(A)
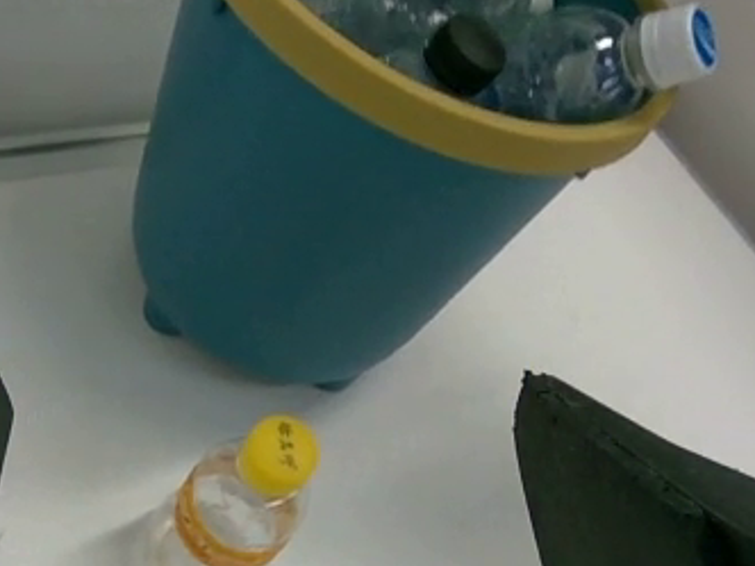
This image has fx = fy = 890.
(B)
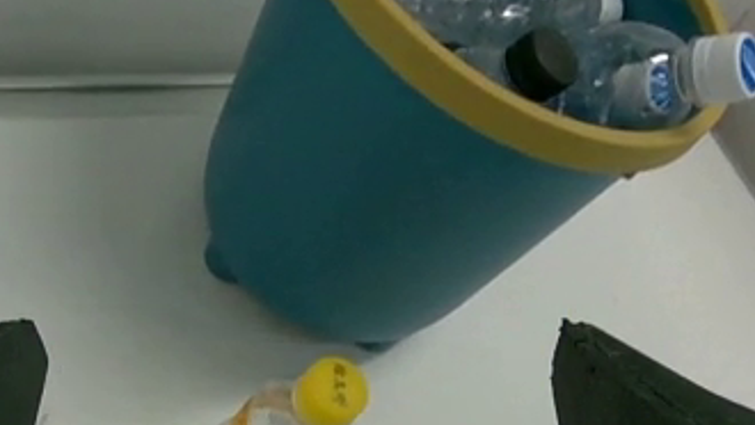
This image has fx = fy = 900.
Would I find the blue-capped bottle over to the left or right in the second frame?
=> right
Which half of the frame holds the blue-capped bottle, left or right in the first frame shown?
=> right
